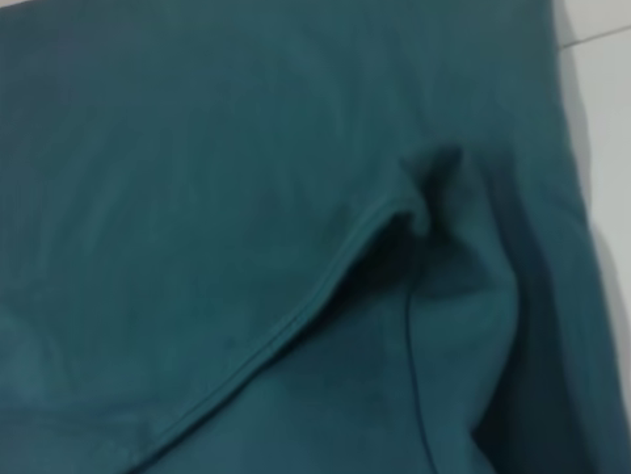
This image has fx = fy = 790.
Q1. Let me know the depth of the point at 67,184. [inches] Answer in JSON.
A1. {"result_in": 16.2}

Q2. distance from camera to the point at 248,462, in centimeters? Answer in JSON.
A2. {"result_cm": 27.3}

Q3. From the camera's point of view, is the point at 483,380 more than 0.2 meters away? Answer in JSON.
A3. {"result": true}

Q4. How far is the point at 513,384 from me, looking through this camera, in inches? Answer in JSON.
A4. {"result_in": 9.6}

